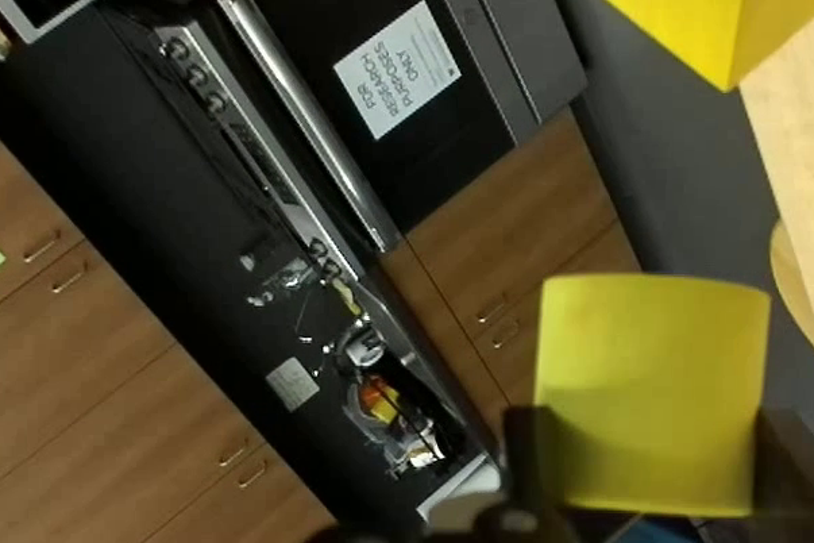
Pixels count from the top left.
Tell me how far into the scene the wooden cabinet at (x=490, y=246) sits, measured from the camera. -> 2919 mm
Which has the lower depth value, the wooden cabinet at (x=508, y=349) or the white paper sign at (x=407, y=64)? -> The white paper sign
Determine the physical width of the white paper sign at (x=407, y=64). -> 213 mm
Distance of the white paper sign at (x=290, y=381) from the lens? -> 3061 mm
